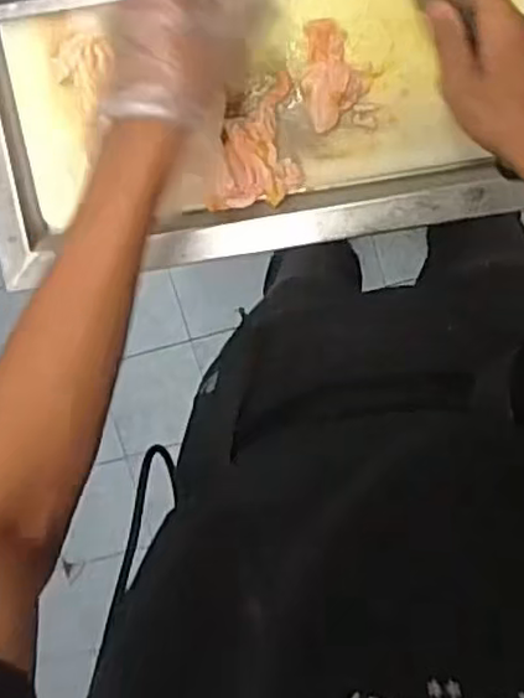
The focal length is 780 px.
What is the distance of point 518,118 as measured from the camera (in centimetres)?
44.6

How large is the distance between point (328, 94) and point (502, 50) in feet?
0.57

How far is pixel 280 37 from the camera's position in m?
0.60

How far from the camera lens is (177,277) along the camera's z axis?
1539 mm

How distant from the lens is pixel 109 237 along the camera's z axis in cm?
45.0

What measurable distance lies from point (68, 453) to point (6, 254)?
27.3 cm

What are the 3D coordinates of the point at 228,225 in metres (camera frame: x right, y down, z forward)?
(-0.027, -0.108, 0.648)

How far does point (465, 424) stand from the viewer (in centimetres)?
43.7

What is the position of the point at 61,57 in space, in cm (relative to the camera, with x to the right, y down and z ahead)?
(-15.6, -23.1, 59.1)

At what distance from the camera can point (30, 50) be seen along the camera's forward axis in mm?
619

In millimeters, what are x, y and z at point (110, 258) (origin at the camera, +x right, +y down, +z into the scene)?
(-86, -56, 451)

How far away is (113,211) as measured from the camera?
45.0 cm

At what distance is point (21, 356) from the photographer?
17.10 inches

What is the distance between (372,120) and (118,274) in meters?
0.28

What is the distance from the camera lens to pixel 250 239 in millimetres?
649

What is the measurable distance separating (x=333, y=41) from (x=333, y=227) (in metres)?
0.15
